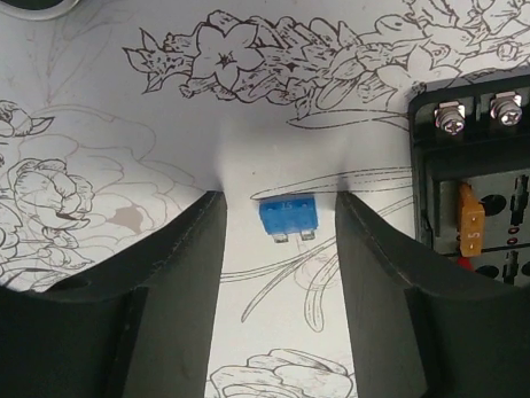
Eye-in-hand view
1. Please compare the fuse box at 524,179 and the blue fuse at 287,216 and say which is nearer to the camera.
Pretty sure it's the fuse box.
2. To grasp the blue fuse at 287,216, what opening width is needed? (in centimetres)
About 2.0 centimetres across.
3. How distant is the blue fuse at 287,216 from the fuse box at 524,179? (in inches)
roughly 2.9 inches
